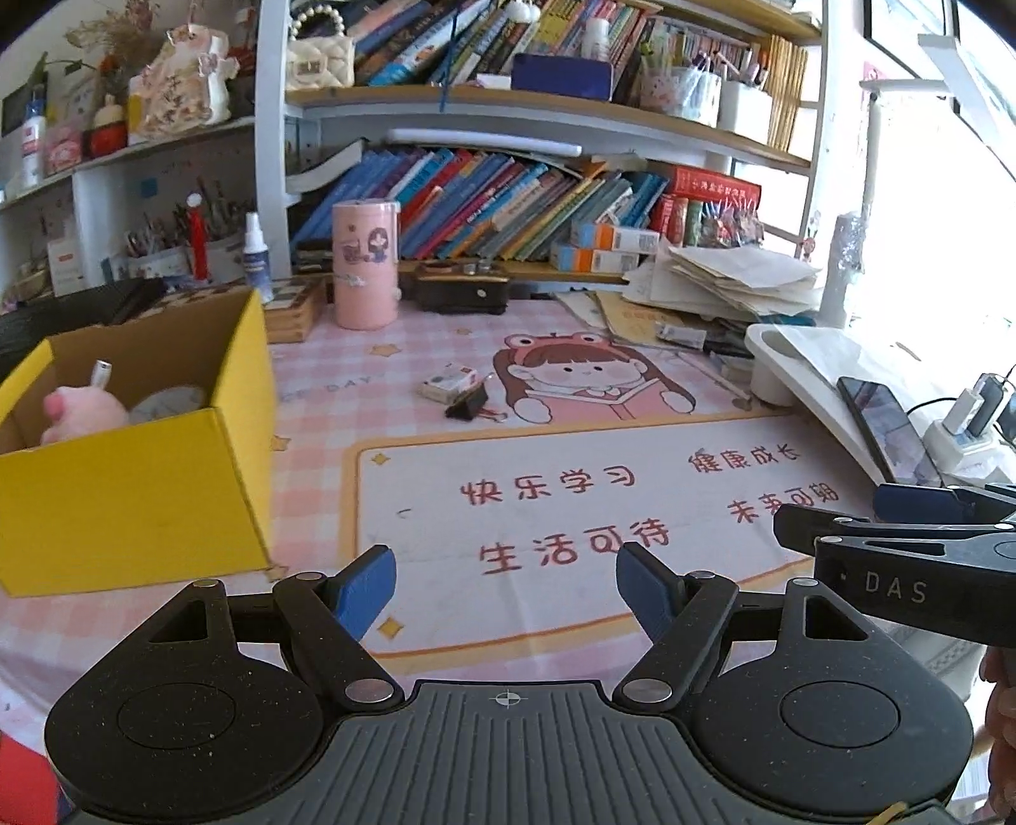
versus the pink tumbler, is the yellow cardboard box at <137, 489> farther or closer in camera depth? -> Closer
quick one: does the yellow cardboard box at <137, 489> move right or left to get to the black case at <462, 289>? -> Right
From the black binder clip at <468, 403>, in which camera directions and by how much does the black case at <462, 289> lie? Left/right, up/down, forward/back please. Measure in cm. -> Left 2.8 centimetres / up 16.7 centimetres / forward 20.3 centimetres
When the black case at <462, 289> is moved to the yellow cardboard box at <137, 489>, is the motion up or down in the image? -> Down
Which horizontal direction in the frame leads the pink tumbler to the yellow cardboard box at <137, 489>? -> Left
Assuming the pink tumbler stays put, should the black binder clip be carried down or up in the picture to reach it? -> Up
